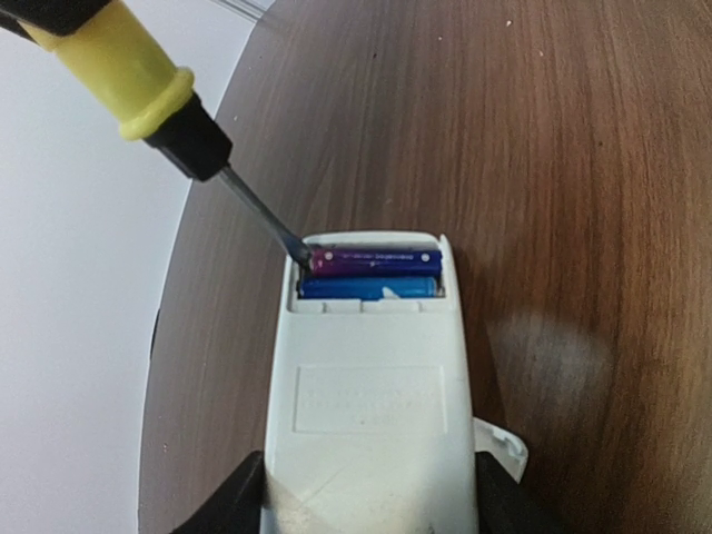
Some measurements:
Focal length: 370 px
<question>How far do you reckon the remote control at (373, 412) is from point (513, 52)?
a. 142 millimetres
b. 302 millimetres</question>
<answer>a. 142 millimetres</answer>
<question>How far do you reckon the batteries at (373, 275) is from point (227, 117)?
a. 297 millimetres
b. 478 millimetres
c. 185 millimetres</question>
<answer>b. 478 millimetres</answer>
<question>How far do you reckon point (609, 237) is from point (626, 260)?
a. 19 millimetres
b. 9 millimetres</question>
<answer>b. 9 millimetres</answer>
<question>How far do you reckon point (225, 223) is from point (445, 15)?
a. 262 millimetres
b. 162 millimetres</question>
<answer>a. 262 millimetres</answer>
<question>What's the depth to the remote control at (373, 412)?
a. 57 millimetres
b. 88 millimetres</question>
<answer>b. 88 millimetres</answer>
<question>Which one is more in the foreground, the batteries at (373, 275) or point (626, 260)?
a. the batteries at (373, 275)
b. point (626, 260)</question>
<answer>b. point (626, 260)</answer>
